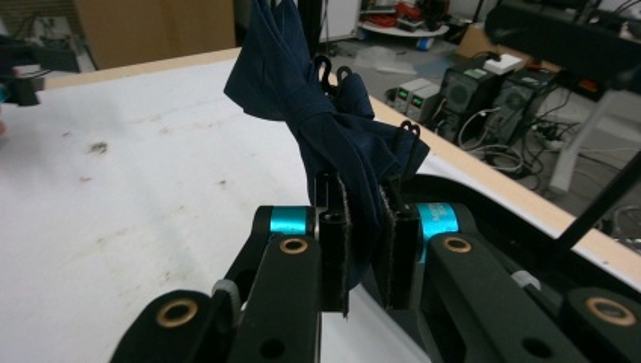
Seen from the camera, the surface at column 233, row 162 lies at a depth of 14.7 in.
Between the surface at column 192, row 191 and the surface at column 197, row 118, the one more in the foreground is the surface at column 192, row 191.
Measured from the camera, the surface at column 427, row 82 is 73.5 in away.
